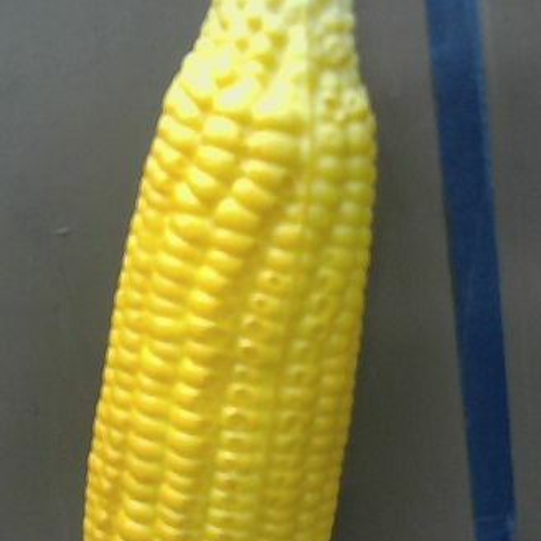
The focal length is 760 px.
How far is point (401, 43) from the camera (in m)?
0.150
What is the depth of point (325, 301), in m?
0.128
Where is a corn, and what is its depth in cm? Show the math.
Pixel: (225, 399)
Endpoints: (121, 277), (361, 312)
Size in the image = √((361 - 121)² + (312 - 277)²) = 243 px
Actual size ≈ 4.3 cm
Distance = focal length × actual size / size in the image = 760 × 4.3 / 243 = 13.4 cm
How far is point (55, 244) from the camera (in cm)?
16.9
